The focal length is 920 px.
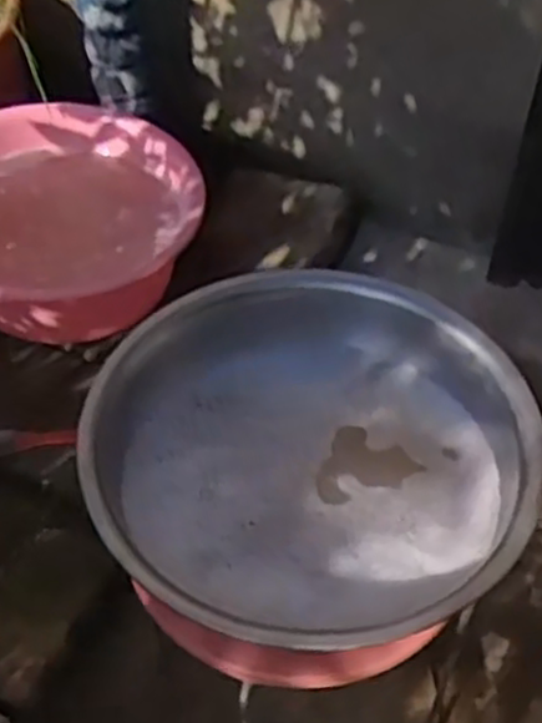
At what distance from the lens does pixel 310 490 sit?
758 mm

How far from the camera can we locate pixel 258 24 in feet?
5.028

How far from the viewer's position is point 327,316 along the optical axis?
84.7cm

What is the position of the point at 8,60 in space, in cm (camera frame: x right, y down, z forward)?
(-41.0, -46.3, 156.2)

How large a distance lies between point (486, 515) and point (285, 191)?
1.030 m

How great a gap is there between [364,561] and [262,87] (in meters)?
1.083

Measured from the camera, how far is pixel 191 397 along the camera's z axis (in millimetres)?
820

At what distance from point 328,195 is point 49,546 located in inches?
31.00

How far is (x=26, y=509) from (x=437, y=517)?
71.9cm

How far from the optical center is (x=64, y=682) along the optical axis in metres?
1.075

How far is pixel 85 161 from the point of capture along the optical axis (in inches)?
63.68

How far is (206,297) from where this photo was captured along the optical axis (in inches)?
32.54

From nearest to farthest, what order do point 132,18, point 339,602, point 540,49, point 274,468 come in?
point 339,602 → point 274,468 → point 540,49 → point 132,18

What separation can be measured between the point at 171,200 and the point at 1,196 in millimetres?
269

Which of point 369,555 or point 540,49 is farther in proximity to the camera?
point 540,49

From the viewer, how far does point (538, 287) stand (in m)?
1.552

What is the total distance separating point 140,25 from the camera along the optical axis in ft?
5.047

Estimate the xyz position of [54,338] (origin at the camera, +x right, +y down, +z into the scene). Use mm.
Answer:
(-333, -30, 1468)

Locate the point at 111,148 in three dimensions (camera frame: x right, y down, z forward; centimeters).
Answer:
(-26.3, -34.6, 162.4)

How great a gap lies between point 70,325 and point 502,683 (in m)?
0.811

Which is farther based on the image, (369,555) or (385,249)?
(385,249)

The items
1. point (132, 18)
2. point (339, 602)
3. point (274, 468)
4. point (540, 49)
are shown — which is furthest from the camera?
point (132, 18)

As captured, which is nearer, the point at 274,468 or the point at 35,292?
the point at 274,468
